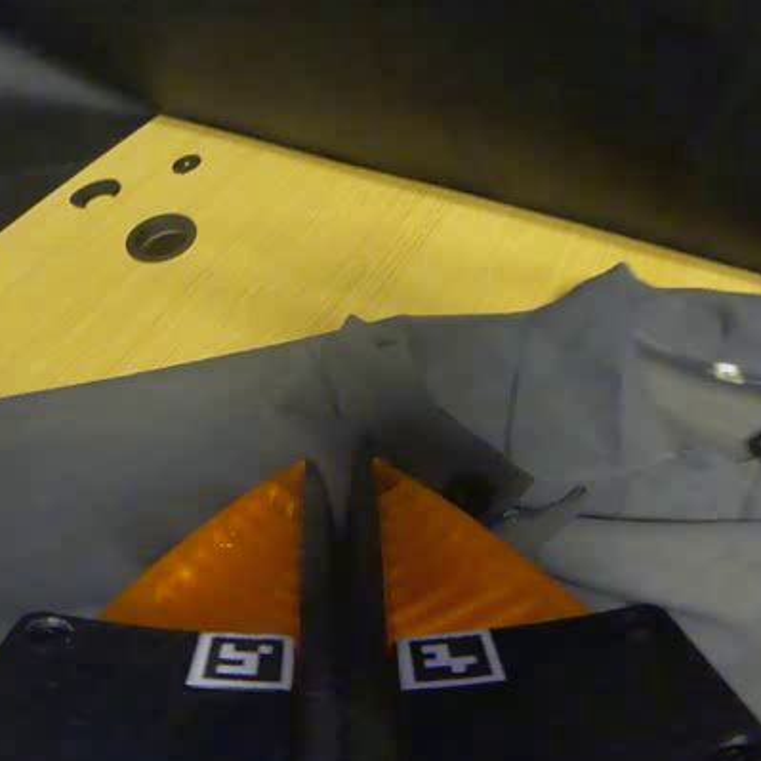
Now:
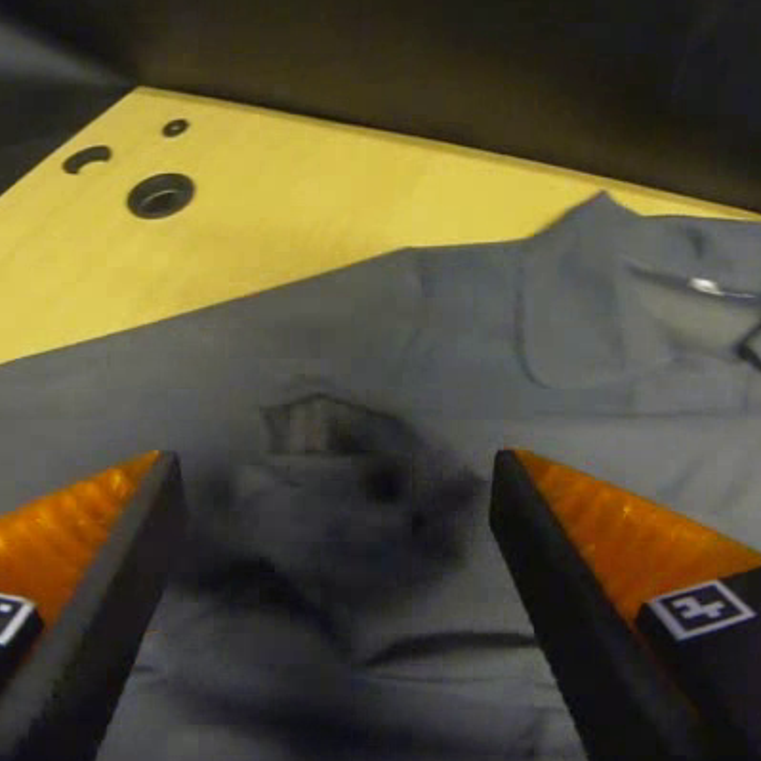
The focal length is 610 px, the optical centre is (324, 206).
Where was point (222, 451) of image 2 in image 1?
[179, 517]
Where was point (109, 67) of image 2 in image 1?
[127, 96]
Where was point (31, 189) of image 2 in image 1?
[38, 221]
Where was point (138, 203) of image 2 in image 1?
[138, 244]
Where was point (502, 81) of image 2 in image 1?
[518, 134]
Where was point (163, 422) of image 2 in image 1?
[127, 481]
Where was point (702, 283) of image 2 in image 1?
[724, 368]
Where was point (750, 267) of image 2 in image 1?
out of view
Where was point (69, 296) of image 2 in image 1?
[59, 339]
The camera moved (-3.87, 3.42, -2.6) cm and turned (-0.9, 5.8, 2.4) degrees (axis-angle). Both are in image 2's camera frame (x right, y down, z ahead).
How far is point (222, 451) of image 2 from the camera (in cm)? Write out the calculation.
In image 1: (179, 517)
Lens distortion: too large to triangulate
Depth ≈ 27.7 cm
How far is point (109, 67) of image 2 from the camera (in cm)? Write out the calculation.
In image 1: (127, 96)
Lens distortion: too large to triangulate
Depth ≈ 54.3 cm
